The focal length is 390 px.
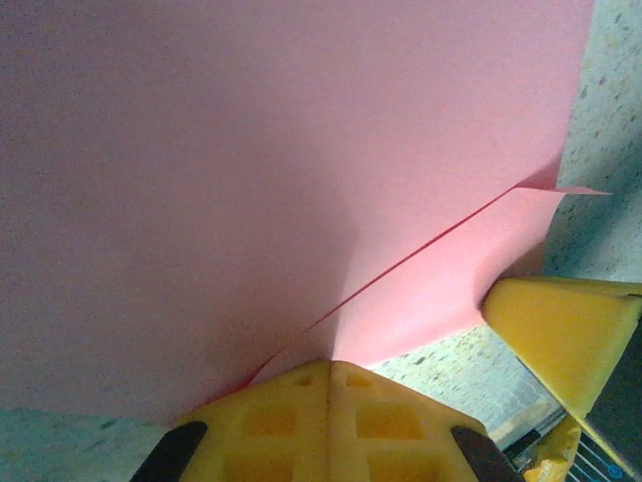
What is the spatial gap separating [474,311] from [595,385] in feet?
0.123

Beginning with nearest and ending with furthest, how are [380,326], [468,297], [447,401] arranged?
[380,326] → [468,297] → [447,401]

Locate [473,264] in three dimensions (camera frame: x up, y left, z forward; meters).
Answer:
(-0.007, -0.043, 0.108)

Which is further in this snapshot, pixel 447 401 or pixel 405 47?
pixel 447 401

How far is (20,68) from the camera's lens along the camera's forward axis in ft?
0.112

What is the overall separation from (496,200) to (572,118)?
0.030 metres

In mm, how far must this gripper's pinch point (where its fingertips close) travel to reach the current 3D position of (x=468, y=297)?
54

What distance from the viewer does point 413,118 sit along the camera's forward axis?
6.5cm

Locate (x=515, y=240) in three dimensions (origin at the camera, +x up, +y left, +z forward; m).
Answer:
(0.000, -0.058, 0.116)

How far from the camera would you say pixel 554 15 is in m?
0.072

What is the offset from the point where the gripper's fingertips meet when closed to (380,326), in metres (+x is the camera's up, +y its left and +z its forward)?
(0.013, -0.014, 0.004)

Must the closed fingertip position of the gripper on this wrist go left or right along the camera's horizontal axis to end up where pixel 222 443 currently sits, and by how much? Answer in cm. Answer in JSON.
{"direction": "left", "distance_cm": 1.6}

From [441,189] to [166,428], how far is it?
71 millimetres

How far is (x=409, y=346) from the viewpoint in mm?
113

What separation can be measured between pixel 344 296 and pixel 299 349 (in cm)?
1.5

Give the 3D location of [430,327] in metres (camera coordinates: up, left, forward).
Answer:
(-0.026, -0.033, 0.115)

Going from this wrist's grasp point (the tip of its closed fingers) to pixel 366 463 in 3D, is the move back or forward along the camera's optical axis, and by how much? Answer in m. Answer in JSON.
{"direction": "back", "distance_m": 0.037}

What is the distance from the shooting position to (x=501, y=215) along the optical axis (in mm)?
101

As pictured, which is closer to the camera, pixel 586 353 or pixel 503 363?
pixel 586 353

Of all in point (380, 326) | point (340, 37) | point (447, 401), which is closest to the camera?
point (340, 37)

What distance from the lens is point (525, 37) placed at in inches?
2.79

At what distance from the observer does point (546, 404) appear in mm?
390

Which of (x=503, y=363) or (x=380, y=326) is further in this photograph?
(x=503, y=363)

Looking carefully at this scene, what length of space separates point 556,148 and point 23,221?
0.112 m

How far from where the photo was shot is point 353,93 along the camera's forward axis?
0.056 meters

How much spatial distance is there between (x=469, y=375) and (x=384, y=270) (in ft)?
0.373

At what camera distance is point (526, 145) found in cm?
9.1
